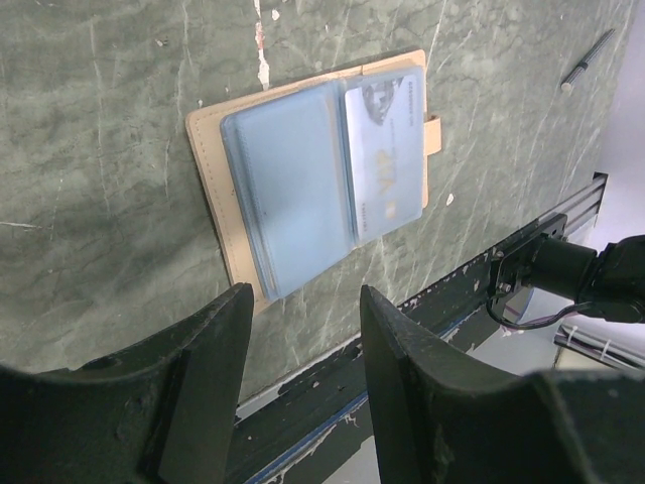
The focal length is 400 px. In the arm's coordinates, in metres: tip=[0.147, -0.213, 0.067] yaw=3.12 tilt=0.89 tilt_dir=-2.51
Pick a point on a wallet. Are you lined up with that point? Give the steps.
Wallet: pixel (302, 192)
Going straight down, the gripper lands at: (242, 253)
Gap right in the image ≈ 0.033 m
Gap up in the image ≈ 0.026 m
Image right, in the arm's axes = (cos(yaw), sin(yaw)) = (cos(3.12), sin(3.12)) = (-1.000, 0.022)
Image up, in the arm's axes = (-sin(yaw), cos(yaw)) = (-0.022, -1.000)
Move = gap right * image right + gap up * image up = 0.033 * (-1.000, 0.022) + 0.026 * (-0.022, -1.000) = (-0.034, -0.025) m
Goal = tip + move = (0.147, -0.213) + (-0.034, -0.025) = (0.113, -0.238) m
Distance to move = sqrt((-0.034)^2 + (-0.025)^2) = 0.042 m
Lined up (within 0.02 m)? 0.042 >= 0.02, so no
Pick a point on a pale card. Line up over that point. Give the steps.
Pale card: pixel (383, 156)
Going straight down, the gripper lands at: (242, 253)
Gap right in the image ≈ 0.092 m
Gap up in the image ≈ 0.036 m
Image right, in the arm's axes = (cos(yaw), sin(yaw)) = (cos(3.12), sin(3.12)) = (-1.000, 0.022)
Image up, in the arm's axes = (-sin(yaw), cos(yaw)) = (-0.022, -1.000)
Move = gap right * image right + gap up * image up = 0.092 * (-1.000, 0.022) + 0.036 * (-0.022, -1.000) = (-0.093, -0.034) m
Goal = tip + move = (0.147, -0.213) + (-0.093, -0.034) = (0.054, -0.247) m
Distance to move = sqrt((-0.093)^2 + (-0.034)^2) = 0.099 m
Lined up before moving (within 0.02 m)? 0.099 >= 0.02, so no
